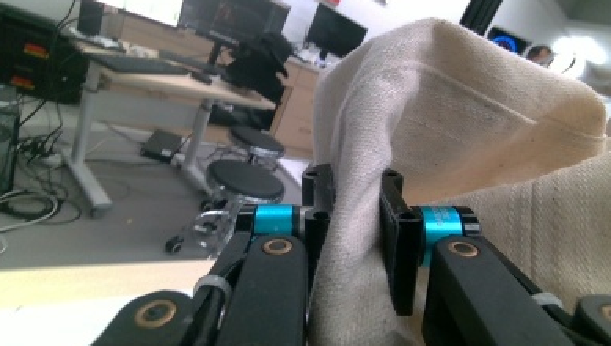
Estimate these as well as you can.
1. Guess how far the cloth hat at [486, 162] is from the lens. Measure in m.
about 0.15 m
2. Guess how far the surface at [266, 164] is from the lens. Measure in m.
about 2.79 m
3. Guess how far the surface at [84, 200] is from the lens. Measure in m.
about 1.51 m
